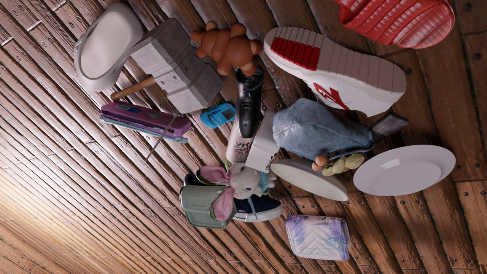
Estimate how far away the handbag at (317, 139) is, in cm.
64.9
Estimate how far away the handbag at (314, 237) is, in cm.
94.8
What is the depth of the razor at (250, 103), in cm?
67.7
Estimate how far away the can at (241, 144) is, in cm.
78.3
